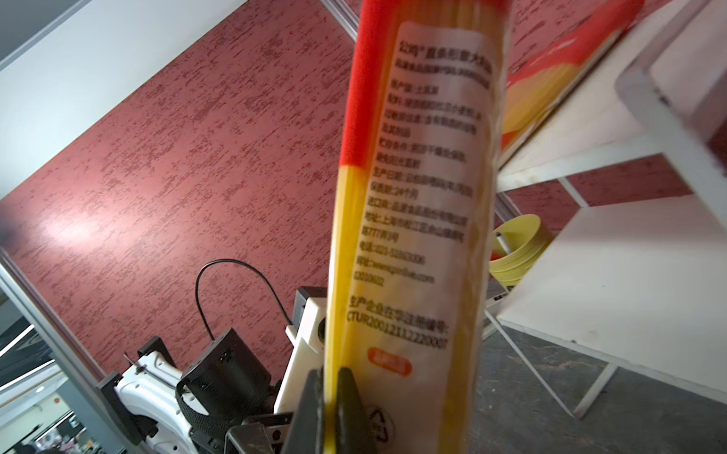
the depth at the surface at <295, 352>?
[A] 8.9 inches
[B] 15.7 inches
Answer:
[A] 8.9 inches
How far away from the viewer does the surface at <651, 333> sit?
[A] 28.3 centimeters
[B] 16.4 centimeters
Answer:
[A] 28.3 centimeters
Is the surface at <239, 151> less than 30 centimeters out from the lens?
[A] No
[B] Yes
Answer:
[A] No
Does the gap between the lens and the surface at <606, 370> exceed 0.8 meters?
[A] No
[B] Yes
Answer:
[A] No
